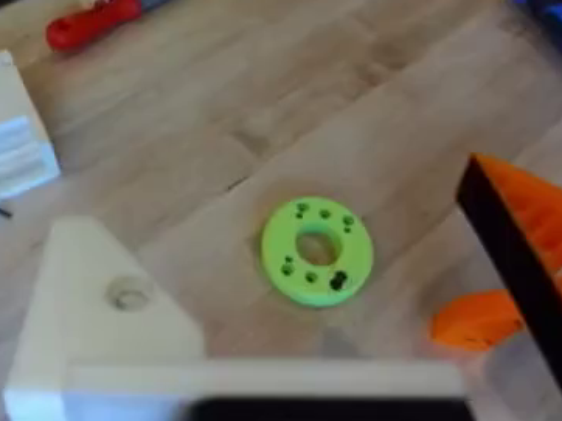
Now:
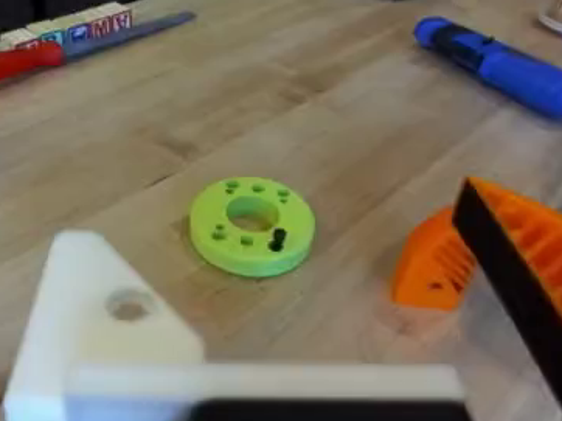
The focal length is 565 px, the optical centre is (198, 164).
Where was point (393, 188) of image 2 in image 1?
[452, 207]
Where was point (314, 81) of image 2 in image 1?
[393, 52]
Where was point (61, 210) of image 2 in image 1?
[148, 216]
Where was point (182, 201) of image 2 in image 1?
[254, 214]
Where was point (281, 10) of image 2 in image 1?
out of view
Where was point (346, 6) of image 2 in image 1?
out of view
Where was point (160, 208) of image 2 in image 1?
[236, 220]
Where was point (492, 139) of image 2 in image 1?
out of view
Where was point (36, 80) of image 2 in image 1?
[114, 38]
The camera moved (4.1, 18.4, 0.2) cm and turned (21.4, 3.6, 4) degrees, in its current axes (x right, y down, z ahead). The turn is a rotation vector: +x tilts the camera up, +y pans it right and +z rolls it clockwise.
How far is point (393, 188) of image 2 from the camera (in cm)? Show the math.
Match in image 1: (452, 207)
Lens distortion: small
Without the rotation = (452, 207) rotated by (-21.4, -3.6, -4) degrees = (443, 413)
Shift in y = 413 - 188 = 225 px
Pixels from centre = 413 - 164 = 249 px
Depth = (focal length * move down - pixels from centre * move ahead) / shift = (565 * 18.4 - 249 * 0.2) / 225 = (10396 - 49.8) / 225 = 10346.2 / 225 = 46.0 cm
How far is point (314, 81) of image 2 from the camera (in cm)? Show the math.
Match in image 1: (393, 52)
Lens distortion: small
Without the rotation = (393, 52) rotated by (-21.4, -3.6, -4) degrees = (352, 254)
Shift in y = 254 - 81 = 173 px
Pixels from centre = 254 - 164 = 90 px
Depth = (focal length * move down - pixels from centre * move ahead) / shift = (565 * 18.4 - 90 * 0.2) / 173 = (10396 - 18) / 173 = 10378 / 173 = 60.0 cm
